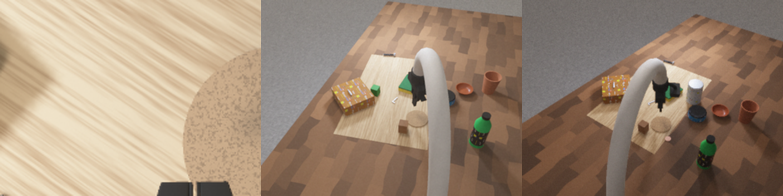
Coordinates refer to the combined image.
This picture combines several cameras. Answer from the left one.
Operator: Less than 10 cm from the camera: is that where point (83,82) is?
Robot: No
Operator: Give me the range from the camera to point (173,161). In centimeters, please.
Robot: 20.8
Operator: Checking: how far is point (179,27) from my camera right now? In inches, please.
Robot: 7.8
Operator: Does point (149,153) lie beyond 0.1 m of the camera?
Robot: Yes
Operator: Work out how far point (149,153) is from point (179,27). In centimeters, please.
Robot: 6.4
